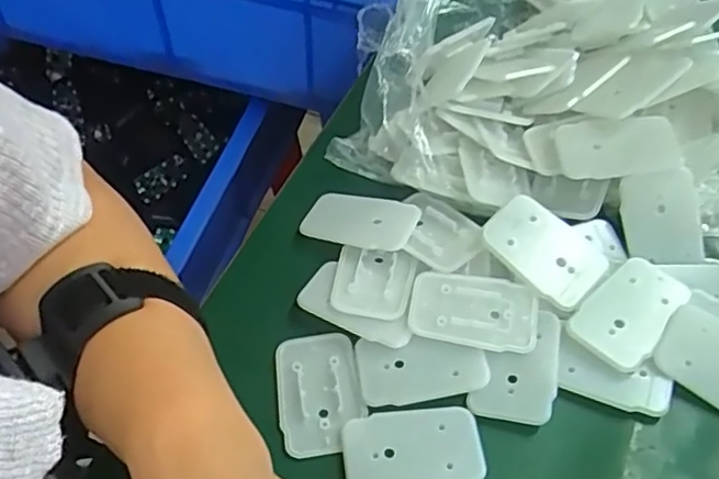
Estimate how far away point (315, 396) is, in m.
0.346
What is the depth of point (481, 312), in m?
0.354
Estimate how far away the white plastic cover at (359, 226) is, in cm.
39.5
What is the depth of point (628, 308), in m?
0.345
